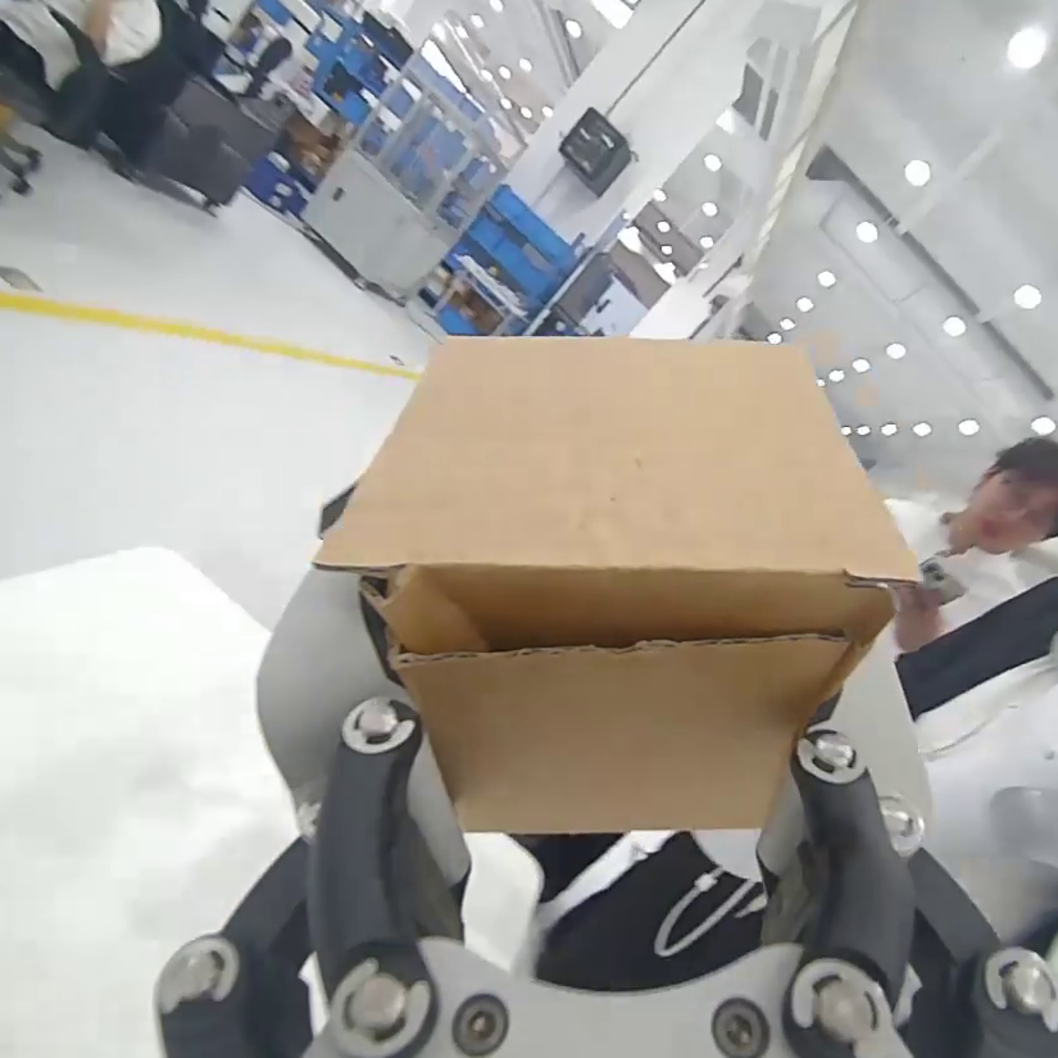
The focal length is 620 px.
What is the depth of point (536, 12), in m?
5.74
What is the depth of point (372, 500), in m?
0.09
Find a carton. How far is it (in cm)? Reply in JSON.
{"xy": [605, 544], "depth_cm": 8.7}
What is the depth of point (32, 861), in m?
0.39
